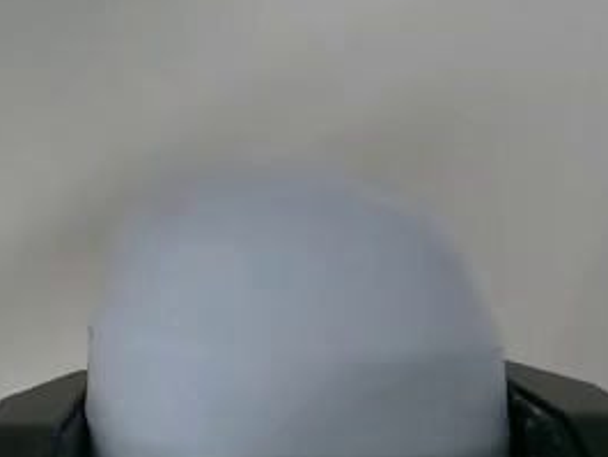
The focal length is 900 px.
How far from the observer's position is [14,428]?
0.07m

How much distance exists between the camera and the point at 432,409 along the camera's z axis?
3.09 inches

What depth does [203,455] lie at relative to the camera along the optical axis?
0.07 m

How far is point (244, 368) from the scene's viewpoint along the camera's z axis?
0.07m

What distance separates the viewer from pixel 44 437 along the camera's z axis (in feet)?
0.23

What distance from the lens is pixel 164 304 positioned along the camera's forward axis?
78mm

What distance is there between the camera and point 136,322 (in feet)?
0.26

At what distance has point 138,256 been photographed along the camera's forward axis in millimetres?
84

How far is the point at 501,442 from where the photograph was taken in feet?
0.27
